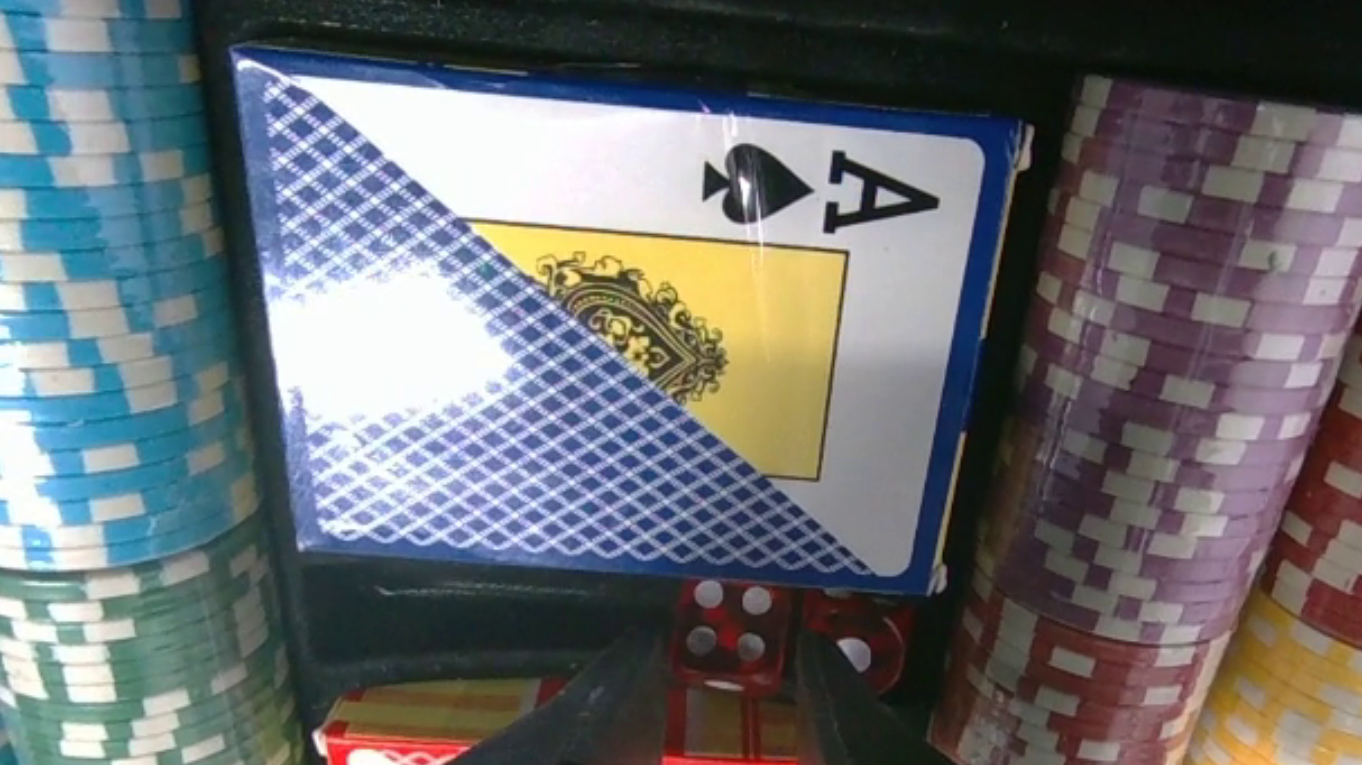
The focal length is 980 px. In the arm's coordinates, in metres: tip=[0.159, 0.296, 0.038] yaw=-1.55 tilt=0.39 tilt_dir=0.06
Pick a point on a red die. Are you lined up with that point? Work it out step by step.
Red die: at (730, 620)
Spot straight below the gripper: (726, 628)
Offset right in the image ≈ 0.000 m
Offset up in the image ≈ 0.001 m
Image right, in the arm's axes = (cos(yaw), sin(yaw)) = (cos(-1.55), sin(-1.55)) = (0.021, -1.000)
Image up, in the arm's axes = (-sin(yaw), cos(yaw)) = (1.000, 0.021)
Move = offset right · image right + offset up · image up = 0.000 · (0.021, -1.000) + 0.001 · (1.000, 0.021) = (0.001, 0.000) m
Goal = tip + move = (0.159, 0.296) + (0.001, 0.000) = (0.160, 0.296) m
Length of the move = √(0.001² + 0.000²) = 0.001 m
Lined up (within 0.02 m)? 0.001 < 0.02, so yes
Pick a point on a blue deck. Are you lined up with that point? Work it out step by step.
Blue deck: at (582, 328)
Spot straight below the gripper: (726, 628)
Offset right in the image ≈ -0.017 m
Offset up in the image ≈ 0.050 m
Image right, in the arm's axes = (cos(yaw), sin(yaw)) = (cos(-1.55), sin(-1.55)) = (0.021, -1.000)
Image up, in the arm's axes = (-sin(yaw), cos(yaw)) = (1.000, 0.021)
Move = offset right · image right + offset up · image up = -0.017 · (0.021, -1.000) + 0.050 · (1.000, 0.021) = (0.050, 0.018) m
Goal = tip + move = (0.159, 0.296) + (0.050, 0.018) = (0.209, 0.314) m
Length of the move = √(0.050² + 0.018²) = 0.053 m
Lined up (within 0.02 m)? 0.053 ≥ 0.02, so no
